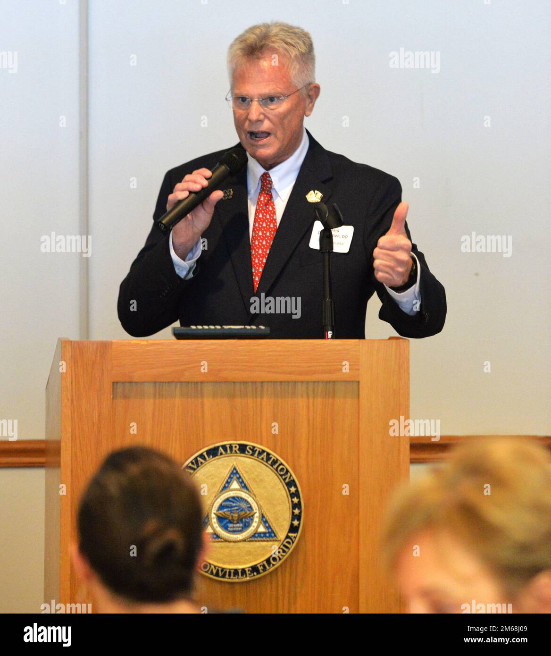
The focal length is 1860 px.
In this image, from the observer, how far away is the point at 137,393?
12.1 feet

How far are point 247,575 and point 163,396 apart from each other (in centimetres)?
39

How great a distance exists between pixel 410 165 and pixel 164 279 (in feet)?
11.6

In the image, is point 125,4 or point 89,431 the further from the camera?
point 125,4

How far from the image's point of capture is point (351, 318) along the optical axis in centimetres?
531

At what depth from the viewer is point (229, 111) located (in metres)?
8.21

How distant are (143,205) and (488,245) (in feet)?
5.16

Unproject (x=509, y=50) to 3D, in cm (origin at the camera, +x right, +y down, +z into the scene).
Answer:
(106, -125, 840)

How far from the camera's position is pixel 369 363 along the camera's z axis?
12.4 ft

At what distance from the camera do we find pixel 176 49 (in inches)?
320

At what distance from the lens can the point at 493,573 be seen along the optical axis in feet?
6.21

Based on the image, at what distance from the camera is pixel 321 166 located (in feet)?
18.6

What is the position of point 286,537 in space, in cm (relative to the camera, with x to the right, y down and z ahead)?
(2, 41, 366)

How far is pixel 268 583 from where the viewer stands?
12.1ft

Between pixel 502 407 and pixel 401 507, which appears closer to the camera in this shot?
pixel 401 507

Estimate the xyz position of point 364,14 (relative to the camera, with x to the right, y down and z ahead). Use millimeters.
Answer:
(399, -1398, 8281)

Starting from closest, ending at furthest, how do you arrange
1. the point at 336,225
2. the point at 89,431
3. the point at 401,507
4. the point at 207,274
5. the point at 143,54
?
1. the point at 401,507
2. the point at 89,431
3. the point at 336,225
4. the point at 207,274
5. the point at 143,54

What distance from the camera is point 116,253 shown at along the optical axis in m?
8.07

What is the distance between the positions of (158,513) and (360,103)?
6.21 metres

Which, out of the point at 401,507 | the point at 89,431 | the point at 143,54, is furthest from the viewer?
the point at 143,54

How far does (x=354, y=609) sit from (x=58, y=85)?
4.69m

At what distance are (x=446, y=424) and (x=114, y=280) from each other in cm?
162

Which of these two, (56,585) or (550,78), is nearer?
(56,585)
